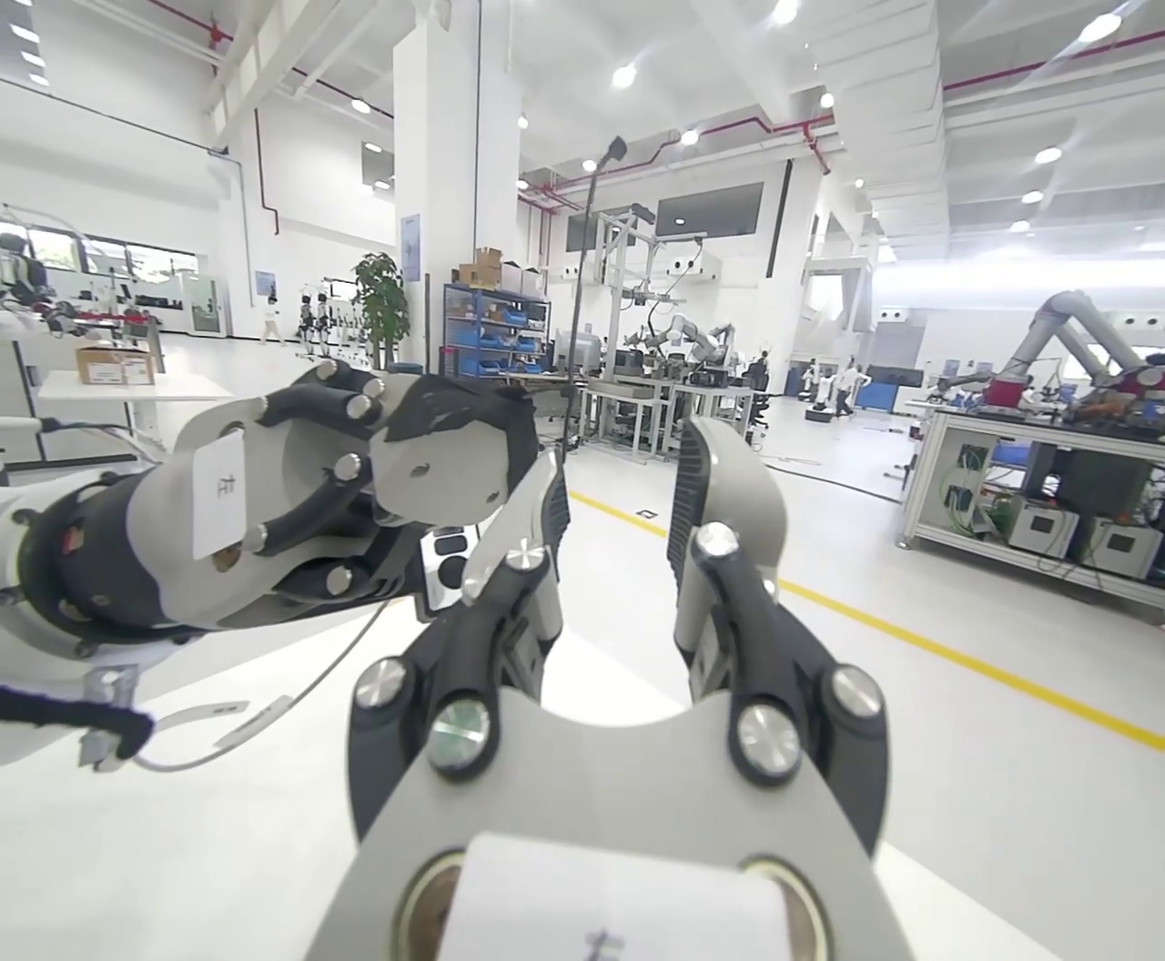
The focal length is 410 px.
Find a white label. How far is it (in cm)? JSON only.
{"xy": [528, 899], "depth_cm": 4.3}
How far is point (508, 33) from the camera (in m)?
4.15
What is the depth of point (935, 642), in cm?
180.0
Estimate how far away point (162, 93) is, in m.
4.73
